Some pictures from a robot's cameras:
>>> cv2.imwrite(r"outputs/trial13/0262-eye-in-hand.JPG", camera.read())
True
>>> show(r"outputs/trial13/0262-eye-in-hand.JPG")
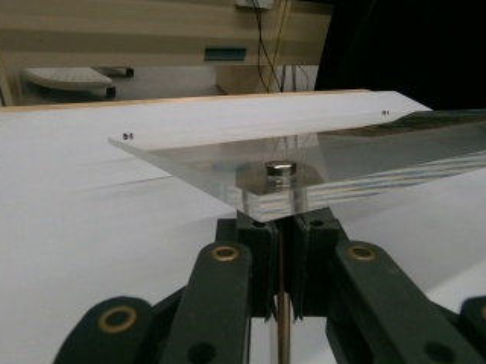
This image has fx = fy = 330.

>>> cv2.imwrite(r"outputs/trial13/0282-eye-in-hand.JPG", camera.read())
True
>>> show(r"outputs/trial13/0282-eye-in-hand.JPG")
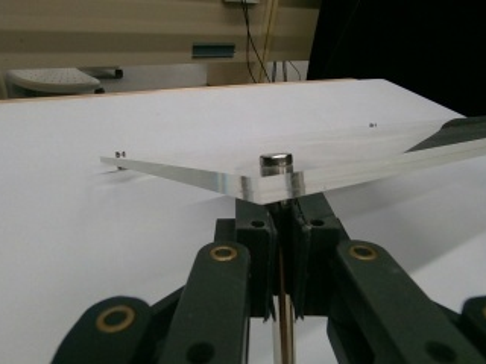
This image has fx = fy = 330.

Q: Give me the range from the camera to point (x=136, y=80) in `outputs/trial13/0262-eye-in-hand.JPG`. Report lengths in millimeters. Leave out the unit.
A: 2008
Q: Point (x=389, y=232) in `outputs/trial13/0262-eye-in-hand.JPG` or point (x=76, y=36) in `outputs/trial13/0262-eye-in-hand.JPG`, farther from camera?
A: point (x=76, y=36) in `outputs/trial13/0262-eye-in-hand.JPG`
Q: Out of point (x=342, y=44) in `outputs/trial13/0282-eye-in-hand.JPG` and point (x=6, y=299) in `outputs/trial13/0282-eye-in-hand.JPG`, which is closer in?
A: point (x=6, y=299) in `outputs/trial13/0282-eye-in-hand.JPG`
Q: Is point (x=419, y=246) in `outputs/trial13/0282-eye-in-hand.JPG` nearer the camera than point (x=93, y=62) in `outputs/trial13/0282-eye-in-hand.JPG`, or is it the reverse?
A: point (x=419, y=246) in `outputs/trial13/0282-eye-in-hand.JPG`
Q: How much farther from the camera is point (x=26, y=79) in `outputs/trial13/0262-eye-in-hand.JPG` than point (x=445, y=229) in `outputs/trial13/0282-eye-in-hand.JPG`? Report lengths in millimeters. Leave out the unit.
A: 1422
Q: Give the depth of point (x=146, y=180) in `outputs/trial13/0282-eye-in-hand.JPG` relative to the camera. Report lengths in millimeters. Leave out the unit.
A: 279
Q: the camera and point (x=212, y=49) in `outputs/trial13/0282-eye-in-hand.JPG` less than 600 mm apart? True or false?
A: False
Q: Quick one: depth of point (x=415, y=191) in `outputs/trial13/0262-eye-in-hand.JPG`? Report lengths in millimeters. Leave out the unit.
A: 361
